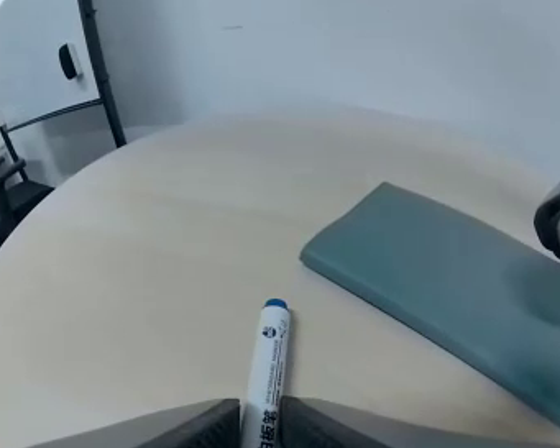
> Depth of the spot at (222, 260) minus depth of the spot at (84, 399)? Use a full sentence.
With the spot at (84, 399) set to zero depth, the spot at (222, 260) sits at 3.6 inches.
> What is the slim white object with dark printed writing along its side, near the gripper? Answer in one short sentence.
It is a marker pen.
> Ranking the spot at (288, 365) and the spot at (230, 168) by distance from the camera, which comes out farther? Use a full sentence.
In terms of distance to the camera, between the spot at (288, 365) and the spot at (230, 168) the larger belongs to the spot at (230, 168).
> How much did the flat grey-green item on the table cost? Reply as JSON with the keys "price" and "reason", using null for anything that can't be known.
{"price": null, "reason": "The photo doesn't show what it cost, so I can't tell."}
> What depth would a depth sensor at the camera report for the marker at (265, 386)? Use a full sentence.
The photo places the marker at (265, 386) at a depth of 4.2 inches.
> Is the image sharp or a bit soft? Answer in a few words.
A bit soft.
